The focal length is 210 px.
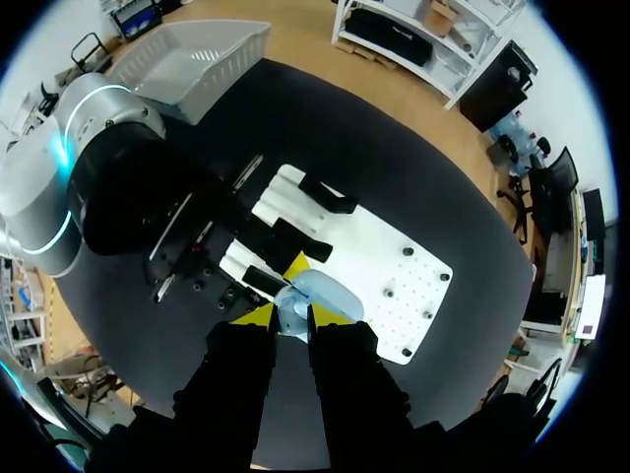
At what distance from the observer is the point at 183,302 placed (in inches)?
9.06

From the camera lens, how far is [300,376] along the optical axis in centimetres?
22.6

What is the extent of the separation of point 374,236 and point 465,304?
8.41 inches

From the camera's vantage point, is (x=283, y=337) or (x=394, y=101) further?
(x=394, y=101)

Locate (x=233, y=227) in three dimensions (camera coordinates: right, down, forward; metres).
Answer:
(-0.042, -0.002, 0.126)

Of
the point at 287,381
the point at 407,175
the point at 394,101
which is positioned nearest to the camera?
the point at 287,381

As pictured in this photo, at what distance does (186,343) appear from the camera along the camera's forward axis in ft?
0.73

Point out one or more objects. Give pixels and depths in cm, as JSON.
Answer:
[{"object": "case", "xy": [330, 297], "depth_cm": 11.3}]

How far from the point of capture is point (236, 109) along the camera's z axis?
0.902 feet

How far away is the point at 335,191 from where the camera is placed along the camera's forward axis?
26.1 centimetres

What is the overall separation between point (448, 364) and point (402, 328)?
149 mm

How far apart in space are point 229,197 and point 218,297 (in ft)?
0.21

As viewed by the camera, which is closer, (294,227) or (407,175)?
(294,227)

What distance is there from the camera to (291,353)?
231mm

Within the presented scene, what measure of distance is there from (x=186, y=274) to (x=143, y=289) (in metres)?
0.19

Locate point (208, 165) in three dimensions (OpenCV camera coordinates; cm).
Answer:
(-12.9, -9.1, 25.9)

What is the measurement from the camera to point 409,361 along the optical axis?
23.4 cm

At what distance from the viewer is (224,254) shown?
0.24 m
